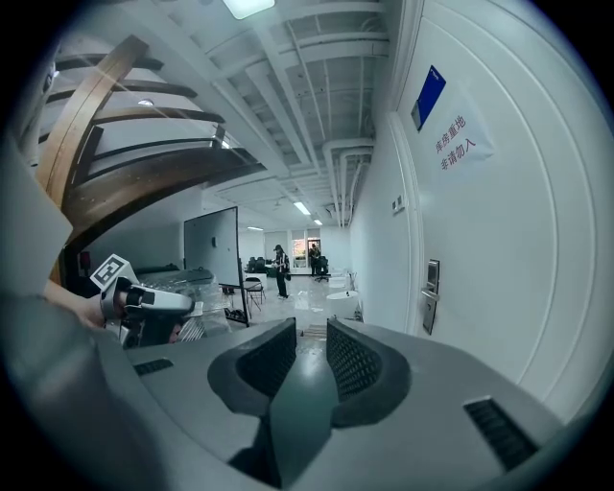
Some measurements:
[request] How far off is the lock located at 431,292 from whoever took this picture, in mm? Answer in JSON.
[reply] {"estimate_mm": 511}
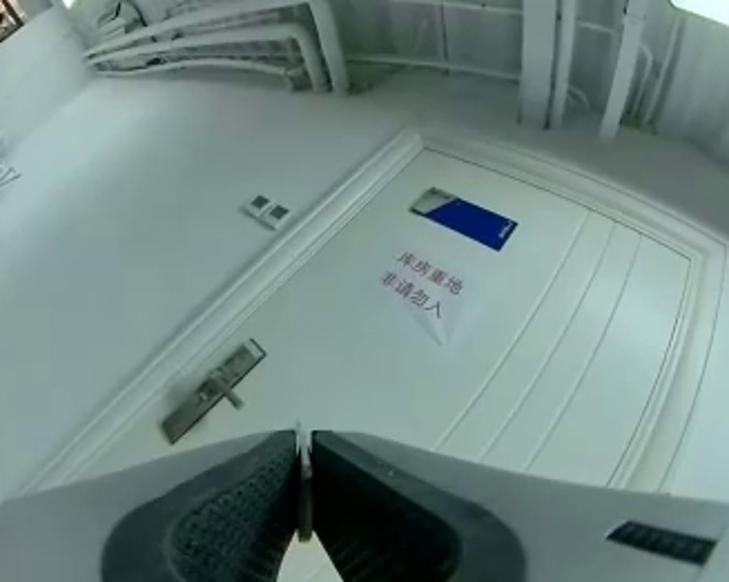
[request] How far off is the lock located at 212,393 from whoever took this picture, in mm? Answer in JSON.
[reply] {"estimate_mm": 781}
